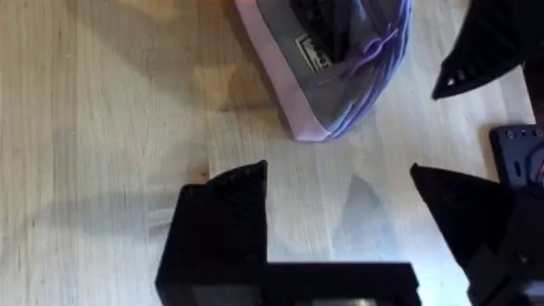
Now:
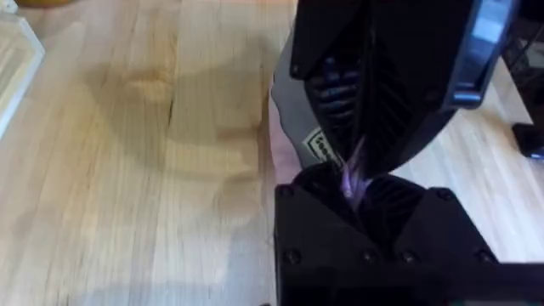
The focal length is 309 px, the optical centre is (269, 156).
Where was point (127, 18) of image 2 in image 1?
out of view
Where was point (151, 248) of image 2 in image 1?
[73, 110]
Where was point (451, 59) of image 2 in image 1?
out of view
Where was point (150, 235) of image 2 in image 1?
[70, 96]
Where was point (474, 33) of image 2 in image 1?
out of view
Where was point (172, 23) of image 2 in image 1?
out of view
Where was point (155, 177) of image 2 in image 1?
[67, 32]
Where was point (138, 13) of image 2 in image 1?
out of view
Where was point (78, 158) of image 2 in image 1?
out of view
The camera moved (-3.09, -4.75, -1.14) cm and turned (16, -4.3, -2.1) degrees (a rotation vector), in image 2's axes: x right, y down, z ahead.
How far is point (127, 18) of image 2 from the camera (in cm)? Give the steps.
Same point in image 1: out of view, so can't triangulate
Estimated depth ≈ 34.5 cm
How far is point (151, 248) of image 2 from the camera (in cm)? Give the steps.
Same point in image 1: (73, 110)
Lens distortion: small
With the camera's turn undone = (73, 110) rotated by (-16, 4.3, 2.1) degrees = (105, 191)
Parallax in y = 191 − 248 = -57 px
Pixels from centre = 191 − 156 = 35 px
Depth = (focal length × move down − pixels from centre × move ahead) / parallax = (309 × (-4.75) − 35 × (-1.14)) / (-57) = (-1467.75 − (-39.9)) / (-57) = -1427.85 / (-57) = 25.0 cm
